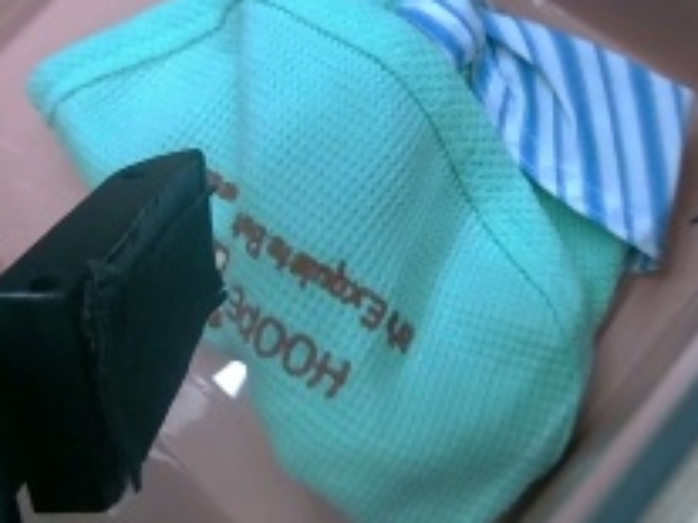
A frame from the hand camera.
> Estimate depth: the blue-and-white striped cloth at <564, 89>. [cm] Round it. Leave out the unit.
18
> I'd like the distance from the camera to the point at <642, 345>. [cm] Round it. Leave out the unit.
19
> What's the distance from my viewpoint to the point at <305, 126>, in cm? Round it. Leave out the unit.
17
> Determine the distance from the point at <416, 1> to the mint-green cloth pouch at <379, 291>. [cm] Round it. Leave out the unit.
8
> how far away is the point at <372, 210> from the camera in this shot
[cm] Round it. Leave out the unit.
17
> What distance separates the mint-green cloth pouch at <379, 291> from the camera, in cm? Round it. Leave out the unit.
17
> In the actual world, the point at <305, 126> is how far from the point at <372, 210>, in cm? Round it. Leave out the unit.
3
> Let me know the depth of the point at <402, 393>. [cm] Round it. Leave out the unit.
17
